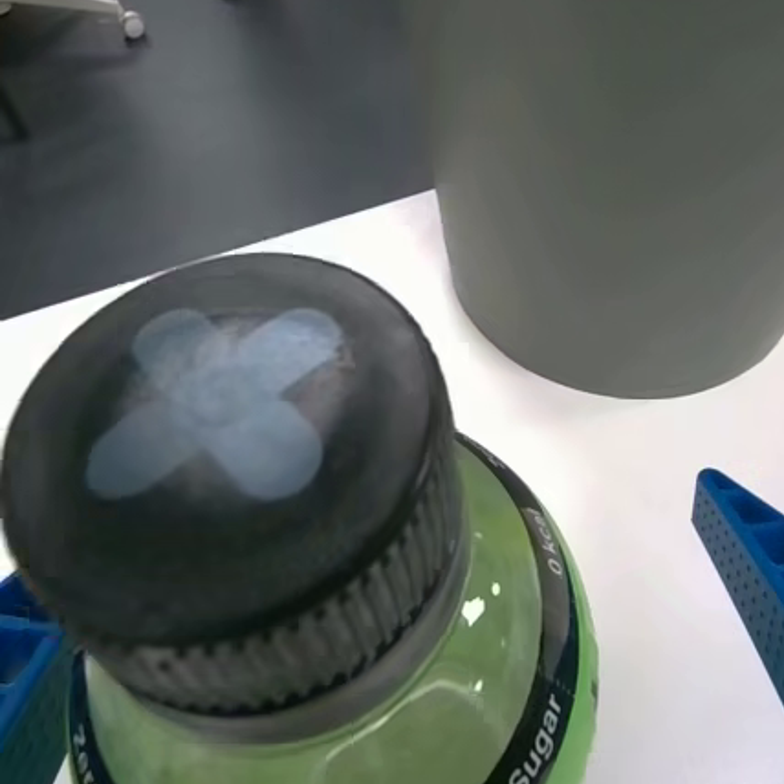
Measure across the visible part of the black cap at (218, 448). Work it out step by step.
True size: about 3.3 cm
Edge pixels: (99, 314), (391, 645)
Apparent size = sqrt((391 - 99)^2 + (645 - 314)^2) = 441 px
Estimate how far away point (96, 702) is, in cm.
6.9
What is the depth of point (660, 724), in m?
0.211
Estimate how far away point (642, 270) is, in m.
0.225
